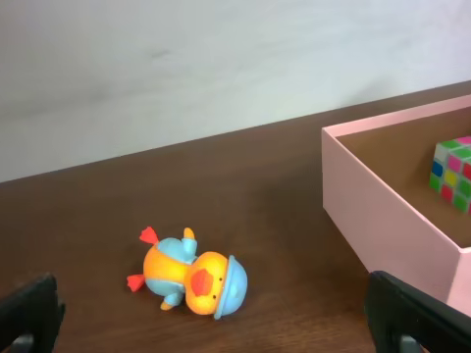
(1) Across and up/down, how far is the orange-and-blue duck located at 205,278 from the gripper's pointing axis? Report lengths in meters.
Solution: Move 0.009 meters to the left and 0.123 meters down.
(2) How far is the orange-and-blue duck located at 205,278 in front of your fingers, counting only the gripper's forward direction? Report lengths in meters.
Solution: About 0.133 meters, forward only.
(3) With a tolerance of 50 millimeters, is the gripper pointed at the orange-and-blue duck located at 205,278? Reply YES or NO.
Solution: NO
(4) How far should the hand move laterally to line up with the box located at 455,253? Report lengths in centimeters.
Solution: Maybe 13.6 centimeters to the right.
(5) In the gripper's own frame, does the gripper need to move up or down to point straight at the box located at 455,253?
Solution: For pointing at the box located at 455,253, the required vertical shift in gripper coordinates is down.
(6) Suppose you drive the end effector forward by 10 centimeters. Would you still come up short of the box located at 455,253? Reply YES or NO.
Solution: NO
